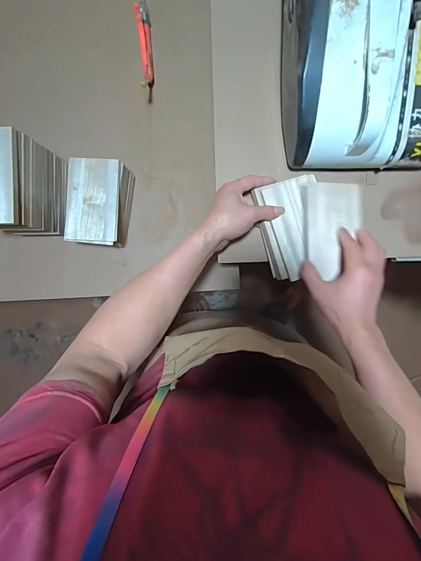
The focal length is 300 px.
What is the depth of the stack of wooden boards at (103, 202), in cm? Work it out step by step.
Endpoints: (99, 158), (99, 245)
Actual span ≈ 17.9 cm
Span in the image = 245 - 158 = 87 px
Distance = focal length × actual span / span in the image = 300 × 17.9 / 87 = 61.7 cm
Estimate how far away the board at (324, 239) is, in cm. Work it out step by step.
Endpoints: (332, 182), (334, 280)
Actual span ≈ 15.9 cm
Span in the image = √((334 - 332)² + (280 - 182)²) = 98 px
Distance = focal length × actual span / span in the image = 300 × 15.9 / 98 = 48.7 cm
